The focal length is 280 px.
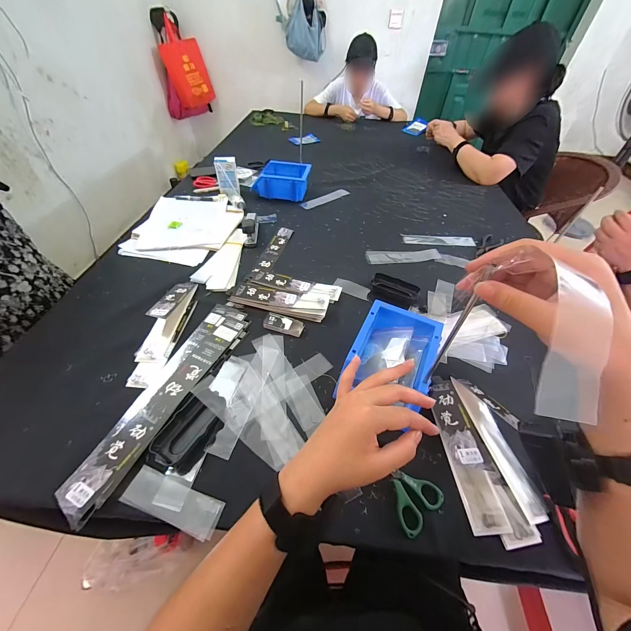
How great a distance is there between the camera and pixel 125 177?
1533 millimetres

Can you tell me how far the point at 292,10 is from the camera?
163.6cm

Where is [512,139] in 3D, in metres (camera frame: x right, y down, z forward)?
(0.712, -0.636, 1.000)

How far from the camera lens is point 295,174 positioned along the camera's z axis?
36.19 inches

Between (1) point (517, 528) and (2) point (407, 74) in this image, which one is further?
(2) point (407, 74)

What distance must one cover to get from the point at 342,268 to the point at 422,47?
2.063m

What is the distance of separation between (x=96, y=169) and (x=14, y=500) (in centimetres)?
154.8

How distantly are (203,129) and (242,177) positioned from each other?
1594mm

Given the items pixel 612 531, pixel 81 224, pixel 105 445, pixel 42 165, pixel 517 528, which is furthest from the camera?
pixel 81 224

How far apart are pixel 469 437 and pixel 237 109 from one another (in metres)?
2.439

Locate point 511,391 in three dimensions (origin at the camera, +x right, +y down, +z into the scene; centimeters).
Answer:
(34.9, 13.6, 49.3)

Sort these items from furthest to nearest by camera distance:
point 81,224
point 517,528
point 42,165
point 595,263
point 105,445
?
1. point 81,224
2. point 42,165
3. point 105,445
4. point 517,528
5. point 595,263

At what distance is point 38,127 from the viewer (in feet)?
3.549

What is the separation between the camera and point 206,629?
22.8 centimetres

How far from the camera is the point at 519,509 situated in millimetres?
360

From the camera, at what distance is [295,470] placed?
0.261 meters

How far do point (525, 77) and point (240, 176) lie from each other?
1054 mm

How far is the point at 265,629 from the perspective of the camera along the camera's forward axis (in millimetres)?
289

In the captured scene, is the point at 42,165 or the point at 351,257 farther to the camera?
the point at 42,165

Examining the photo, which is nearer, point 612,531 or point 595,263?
point 595,263

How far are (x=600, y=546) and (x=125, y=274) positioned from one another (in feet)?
2.712

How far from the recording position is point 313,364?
50.6cm

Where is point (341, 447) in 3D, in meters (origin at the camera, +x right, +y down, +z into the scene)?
(0.024, 0.123, 0.257)
